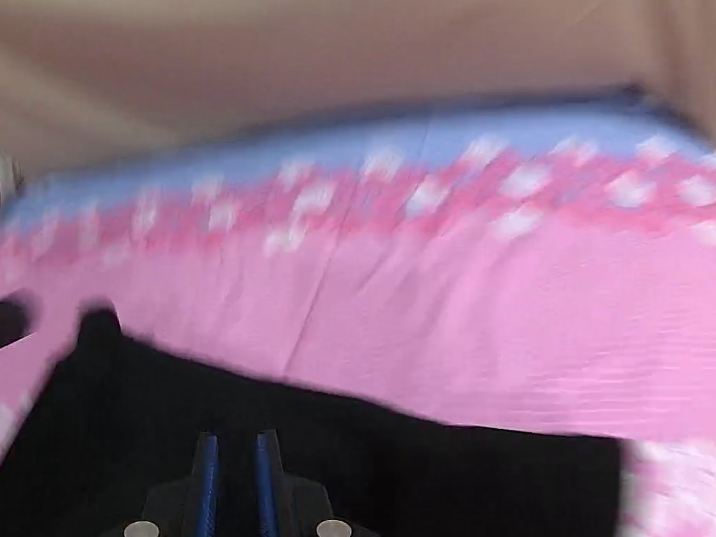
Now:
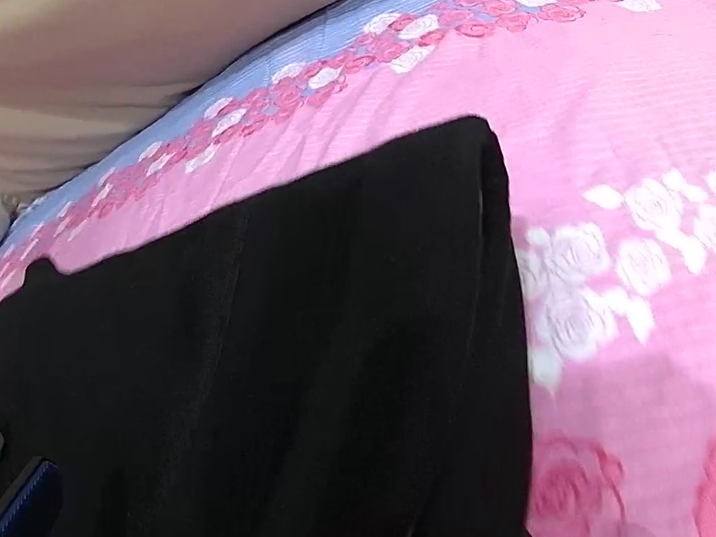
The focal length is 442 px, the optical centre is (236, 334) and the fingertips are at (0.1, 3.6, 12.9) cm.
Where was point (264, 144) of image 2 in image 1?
[364, 260]
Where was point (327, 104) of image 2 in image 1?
[435, 240]
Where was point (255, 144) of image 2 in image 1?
[352, 254]
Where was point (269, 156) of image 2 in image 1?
[373, 281]
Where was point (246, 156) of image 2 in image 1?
[342, 266]
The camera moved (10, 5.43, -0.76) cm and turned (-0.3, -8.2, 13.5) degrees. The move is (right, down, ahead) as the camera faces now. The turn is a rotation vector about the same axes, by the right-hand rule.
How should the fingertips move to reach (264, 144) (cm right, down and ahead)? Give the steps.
Match in image 1: (364, 260)
Lens distortion: small
Corrected for the turn = (364, 260) rotated by (0.3, 8.2, -13.5) degrees = (413, 217)
Disparity in x = 413 - 264 = 149 px
Pixels from centre = 413 - 236 = 177 px
Depth = (focal length * move right - pixels from centre * move ahead) / disparity = (442 * 10 - 177 * (-0.76)) / 149 = (4420 - (-134.52)) / 149 = 4554.52 / 149 = 30.6 cm
Right of the camera: about 2.1 cm
Down from the camera: about -14.1 cm
From the fingertips = (right, down, depth) - fingertips = (2.1, -14.1, 30.6) - (0.1, 3.6, 12.9) = (2.0, -17.7, 17.7) cm
Between the fingers? no
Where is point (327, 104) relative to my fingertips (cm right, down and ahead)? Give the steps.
Match in image 1: (435, 240)
Lens distortion: noticeable, but triangulation still works here
Corrected for the turn = (435, 240) rotated by (0.3, 8.2, -13.5) degrees = (486, 175)
Disparity in x = 486 - 327 = 159 px
Pixels from centre = 486 - 236 = 250 px
Depth = (focal length * move right - pixels from centre * move ahead) / disparity = (442 * 10 - 250 * (-0.76)) / 159 = (4420 - (-190)) / 159 = 4610 / 159 = 29.0 cm
Right of the camera: about 6.7 cm
Down from the camera: about -17.1 cm
From the fingertips = (right, down, depth) - fingertips = (6.7, -17.1, 29.0) - (0.1, 3.6, 12.9) = (6.6, -20.7, 16.1) cm
Between the fingers? no
